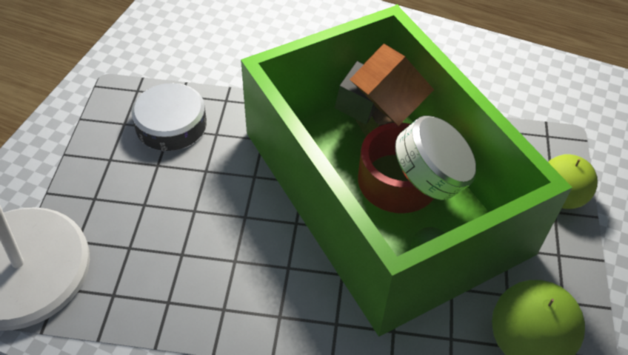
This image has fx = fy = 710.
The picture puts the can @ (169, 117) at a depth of 81.8 centimetres.
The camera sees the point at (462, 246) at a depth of 63.1 centimetres.
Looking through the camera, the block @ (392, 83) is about 72.7 centimetres away.
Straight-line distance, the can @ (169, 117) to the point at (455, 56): 39.0 centimetres.
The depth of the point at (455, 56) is 94.5 centimetres.
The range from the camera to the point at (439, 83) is 77.6 centimetres.
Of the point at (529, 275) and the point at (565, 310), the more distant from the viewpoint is the point at (529, 275).
